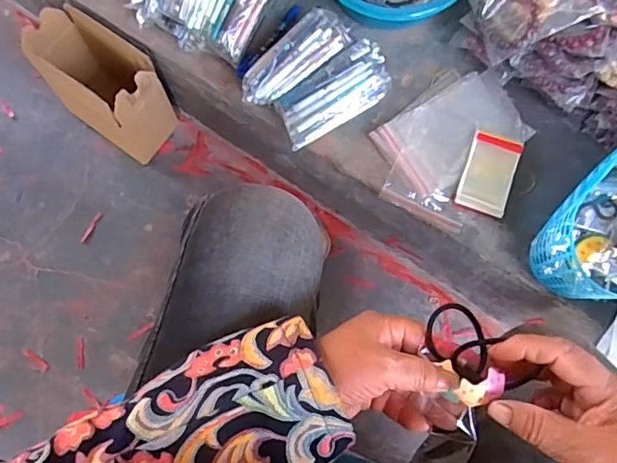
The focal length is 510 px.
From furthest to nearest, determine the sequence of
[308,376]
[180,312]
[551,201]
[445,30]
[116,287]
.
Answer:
[116,287] > [445,30] > [551,201] > [180,312] > [308,376]

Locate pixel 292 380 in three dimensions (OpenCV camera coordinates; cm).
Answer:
(-1.0, 9.1, 31.0)

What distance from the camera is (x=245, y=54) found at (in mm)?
756

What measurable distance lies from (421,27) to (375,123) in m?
0.187

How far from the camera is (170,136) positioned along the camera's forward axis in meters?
0.947

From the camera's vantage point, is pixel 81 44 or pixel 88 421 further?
pixel 81 44

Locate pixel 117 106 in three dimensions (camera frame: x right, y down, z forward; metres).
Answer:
(-0.289, -0.189, 0.769)

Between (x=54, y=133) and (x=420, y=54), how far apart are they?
2.167 ft

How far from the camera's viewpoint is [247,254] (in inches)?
14.66

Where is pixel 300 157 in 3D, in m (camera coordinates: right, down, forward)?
(-0.012, -0.112, 0.774)

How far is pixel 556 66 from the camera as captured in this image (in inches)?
28.18

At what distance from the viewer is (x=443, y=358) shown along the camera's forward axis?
36.4 cm

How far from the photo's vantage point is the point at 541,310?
0.700m

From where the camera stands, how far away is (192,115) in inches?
36.34

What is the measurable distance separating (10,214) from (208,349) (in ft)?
2.391

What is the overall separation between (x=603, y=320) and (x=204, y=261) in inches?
21.01

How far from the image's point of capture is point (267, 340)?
13.12 inches

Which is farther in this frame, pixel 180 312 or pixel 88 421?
pixel 180 312

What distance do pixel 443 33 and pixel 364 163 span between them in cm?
24.7

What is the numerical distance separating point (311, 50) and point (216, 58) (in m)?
0.159

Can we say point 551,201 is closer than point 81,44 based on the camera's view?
Yes

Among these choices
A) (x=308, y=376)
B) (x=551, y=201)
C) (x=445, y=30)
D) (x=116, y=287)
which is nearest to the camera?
(x=308, y=376)

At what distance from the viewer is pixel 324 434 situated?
0.311 metres
